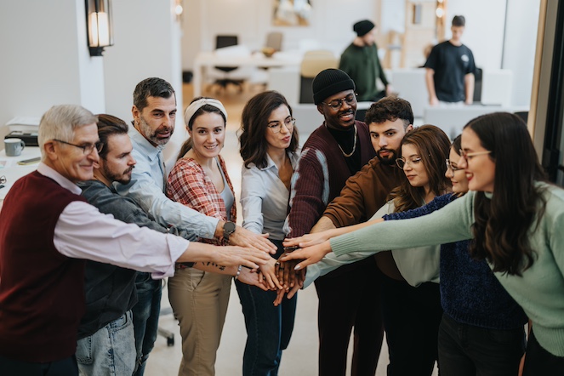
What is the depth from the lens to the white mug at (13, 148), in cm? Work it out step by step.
Edge pixels: (4, 146), (25, 146)
Real span across the view ≈ 12.3 cm
Span in pixels = 25 - 4 = 21 px
Focal length ≈ 670 px
Depth = focal length · real span / span in pixels = 670 · 12.3 / 21 = 392.4 cm
